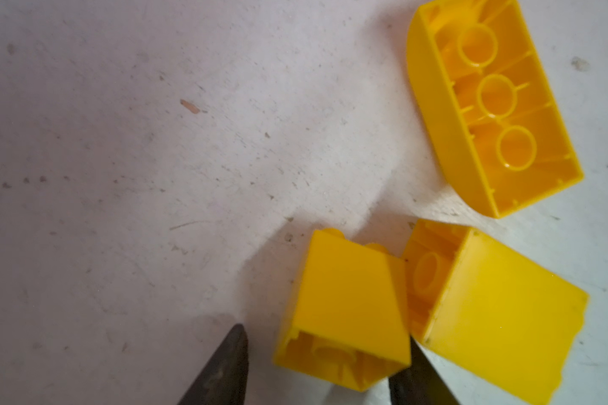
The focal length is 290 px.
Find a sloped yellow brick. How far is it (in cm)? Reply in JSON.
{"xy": [346, 301], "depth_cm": 7.8}
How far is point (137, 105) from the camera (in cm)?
9.9
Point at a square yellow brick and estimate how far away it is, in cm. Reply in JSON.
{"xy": [500, 315], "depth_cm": 7.5}
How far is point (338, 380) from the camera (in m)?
0.089
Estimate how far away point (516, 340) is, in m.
0.075
